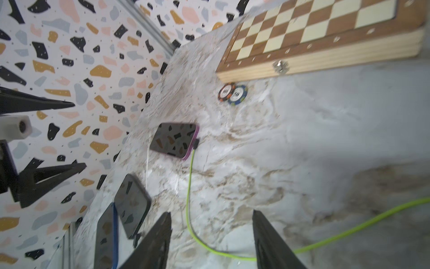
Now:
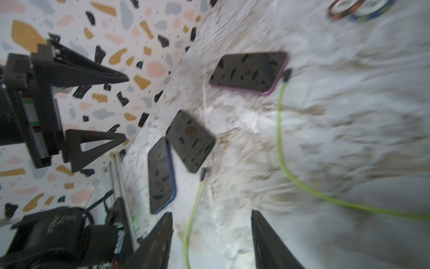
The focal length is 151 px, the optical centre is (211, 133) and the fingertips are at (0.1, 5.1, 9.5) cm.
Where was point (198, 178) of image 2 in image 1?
[133, 244]
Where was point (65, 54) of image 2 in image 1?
out of view
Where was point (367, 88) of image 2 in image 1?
[233, 156]
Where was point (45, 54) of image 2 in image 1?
out of view
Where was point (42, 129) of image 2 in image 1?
out of view
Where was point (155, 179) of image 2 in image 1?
[100, 250]
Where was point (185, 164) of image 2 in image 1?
[125, 230]
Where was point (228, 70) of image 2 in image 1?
[163, 137]
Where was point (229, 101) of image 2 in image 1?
[163, 164]
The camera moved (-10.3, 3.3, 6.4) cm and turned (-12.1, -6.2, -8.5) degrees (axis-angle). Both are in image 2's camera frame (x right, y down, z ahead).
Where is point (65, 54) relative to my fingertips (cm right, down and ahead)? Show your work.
In image 1: out of view, so can't triangulate
Estimated depth ≈ 16.1 cm
Right of the camera ≈ -15.7 cm
Down from the camera ≈ -7.8 cm
Offset = (right, down, depth) − fingertips = (-15.7, -7.8, 16.1) − (0.1, 5.1, 9.5) = (-15.8, -12.9, 6.6) cm
Would closing now pinch that exact spot? no
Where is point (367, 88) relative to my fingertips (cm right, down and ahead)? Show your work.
In image 1: (233, 156)
Lens distortion: small
Corrected for the turn = (233, 156) rotated by (12.1, 6.2, 8.5) degrees = (248, 128)
Disparity in x = 248 − 367 = -119 px
Pixels from centre = 248 − 211 = 37 px
Depth = (focal length × move right − pixels from centre × move ahead) ÷ disparity = (151 × (-10.3) − 37 × 6.4) ÷ (-119) = (-1555.3 − 236.8) ÷ (-119) = -1792.1 ÷ (-119) = 15.1 cm
Right of the camera ≈ 15.6 cm
Down from the camera ≈ -4.2 cm
Offset = (right, down, depth) − fingertips = (15.6, -4.2, 15.1) − (0.1, 5.1, 9.5) = (15.5, -9.3, 5.6) cm
Would closing now pinch that exact spot? no
